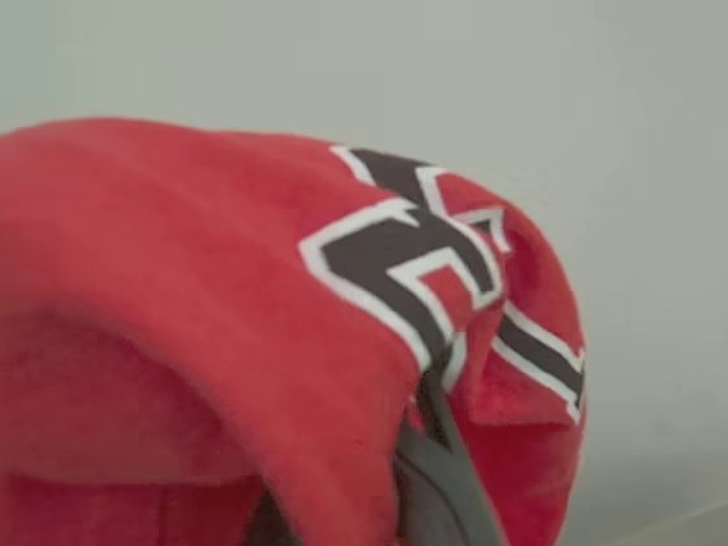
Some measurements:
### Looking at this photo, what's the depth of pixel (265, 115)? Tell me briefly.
Depth: 412 millimeters.

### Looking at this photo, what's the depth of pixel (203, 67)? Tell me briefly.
Depth: 398 millimeters.

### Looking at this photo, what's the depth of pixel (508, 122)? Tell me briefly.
Depth: 489 millimeters.

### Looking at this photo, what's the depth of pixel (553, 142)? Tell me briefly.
Depth: 513 millimeters.

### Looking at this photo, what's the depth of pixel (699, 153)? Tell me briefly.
Depth: 582 millimeters.

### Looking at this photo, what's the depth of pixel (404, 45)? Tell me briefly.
Depth: 435 millimeters.

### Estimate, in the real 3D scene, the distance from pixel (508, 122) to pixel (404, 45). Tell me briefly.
~106 millimeters

